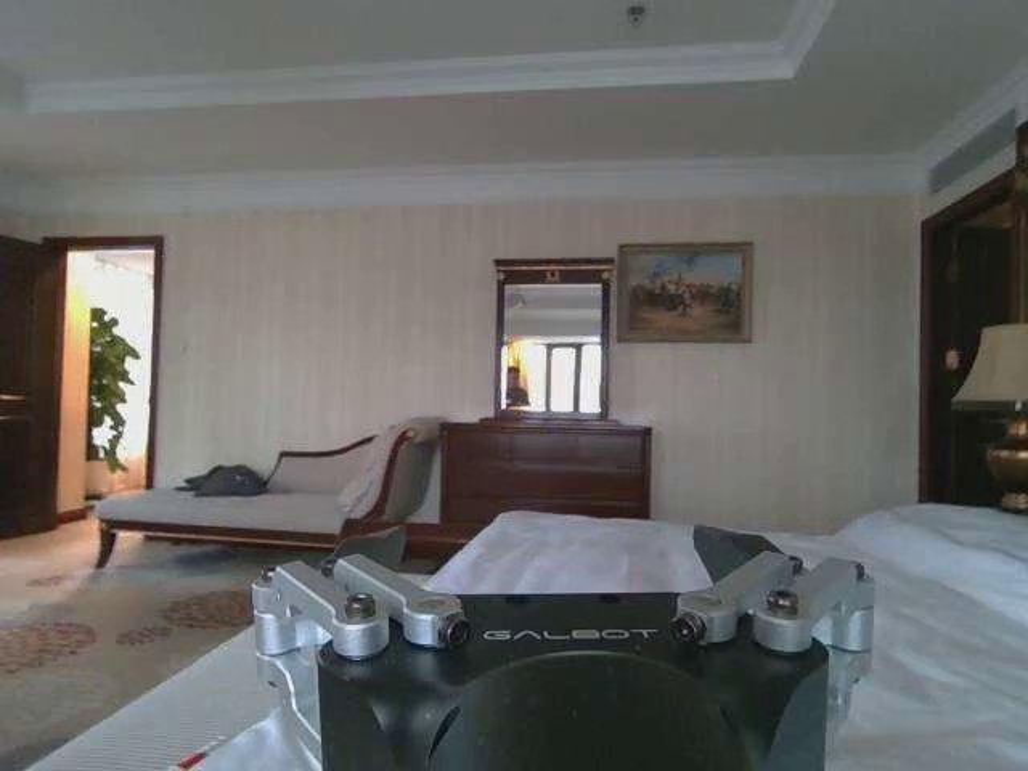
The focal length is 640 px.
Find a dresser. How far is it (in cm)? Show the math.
Pixel: (575, 466)
Edge pixels: (442, 472), (649, 472)
Apparent span = 649 − 442 = 207 px
Actual span ≈ 113.8 cm
Depth = focal length × actual span ÷ apparent span = 640 × 113.8 ÷ 207 = 351.8 cm
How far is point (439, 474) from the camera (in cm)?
372.5
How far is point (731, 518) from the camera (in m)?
3.753
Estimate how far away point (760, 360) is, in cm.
377.7
